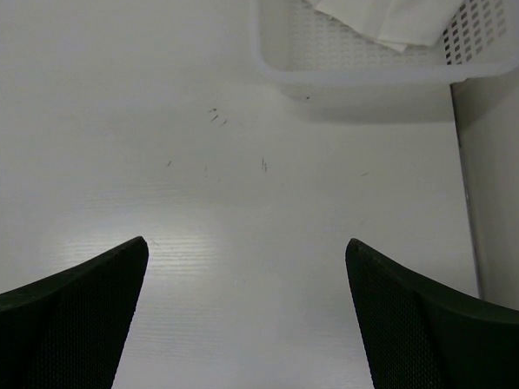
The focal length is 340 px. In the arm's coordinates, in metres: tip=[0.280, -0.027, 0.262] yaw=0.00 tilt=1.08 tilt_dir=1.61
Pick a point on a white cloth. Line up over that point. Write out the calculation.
White cloth: pixel (396, 22)
Going straight down, the gripper lands at: (271, 263)
Error right in the picture ≈ 0.156 m
Error up in the picture ≈ 0.287 m
Picture right, in the arm's axes = (cos(yaw), sin(yaw)) = (cos(0.00), sin(0.00)) = (1.000, 0.000)
Picture up, in the arm's axes = (-sin(yaw), cos(yaw)) = (0.000, 1.000)
Move = error right × picture right + error up × picture up = 0.156 × (1.000, 0.000) + 0.287 × (0.000, 1.000) = (0.156, 0.287) m
Target = tip + move = (0.280, -0.027) + (0.156, 0.287) = (0.436, 0.260) m
Distance to move = √(0.156² + 0.287²) = 0.327 m
Already lined up (within 0.02 m)? 0.327 ≥ 0.02, so no
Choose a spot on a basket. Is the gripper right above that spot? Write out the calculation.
Basket: pixel (304, 49)
Going straight down, the gripper lands at: (271, 263)
Error right in the picture ≈ 0.045 m
Error up in the picture ≈ 0.268 m
Picture right, in the arm's axes = (cos(yaw), sin(yaw)) = (cos(0.00), sin(0.00)) = (1.000, 0.000)
Picture up, in the arm's axes = (-sin(yaw), cos(yaw)) = (0.000, 1.000)
Move = error right × picture right + error up × picture up = 0.045 × (1.000, 0.000) + 0.268 × (0.000, 1.000) = (0.045, 0.268) m
Target = tip + move = (0.280, -0.027) + (0.045, 0.268) = (0.325, 0.241) m
Distance to move = √(0.045² + 0.268²) = 0.272 m
Lined up (within 0.02 m)? 0.272 ≥ 0.02, so no
